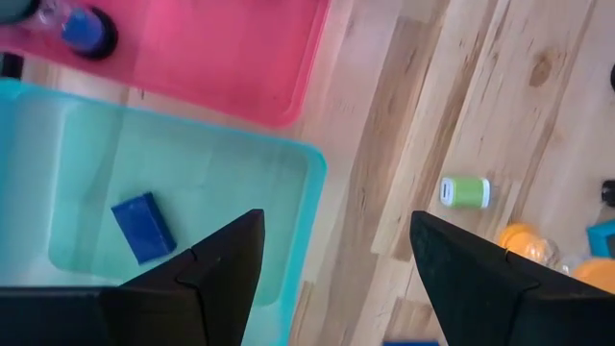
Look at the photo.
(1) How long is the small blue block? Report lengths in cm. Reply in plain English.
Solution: It's 6.1 centimetres long.
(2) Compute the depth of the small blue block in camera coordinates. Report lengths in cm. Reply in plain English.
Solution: Around 28.9 centimetres.
